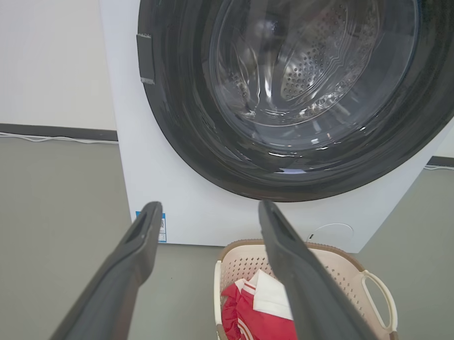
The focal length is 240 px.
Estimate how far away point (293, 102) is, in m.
0.458
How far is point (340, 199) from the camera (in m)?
0.538
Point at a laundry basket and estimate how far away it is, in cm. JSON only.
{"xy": [242, 260], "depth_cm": 53.9}
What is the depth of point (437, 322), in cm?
54.9
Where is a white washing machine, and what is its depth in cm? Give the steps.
Position in the image: (291, 97)
Endpoints: (117, 126), (449, 126)
Size in the image = 449 − 117 = 332 px
True size ≈ 56.7 cm
Distance = focal length × true size ÷ size in the image = 240 × 56.7 ÷ 332 = 41.0 cm
